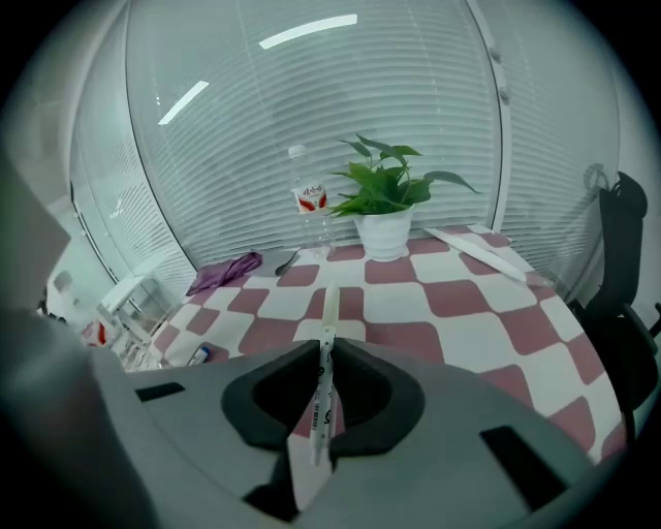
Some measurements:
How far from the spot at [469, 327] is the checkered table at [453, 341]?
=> 3.0 cm
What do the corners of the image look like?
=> The corners are dark, as in a wide-angle fisheye view.
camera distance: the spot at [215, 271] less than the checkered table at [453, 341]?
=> No
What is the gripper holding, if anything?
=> It is holding a white, pen-like object with dark printing on it between its black jaws.
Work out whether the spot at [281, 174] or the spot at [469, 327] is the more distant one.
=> The spot at [281, 174]
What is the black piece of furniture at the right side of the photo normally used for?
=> Sitting on
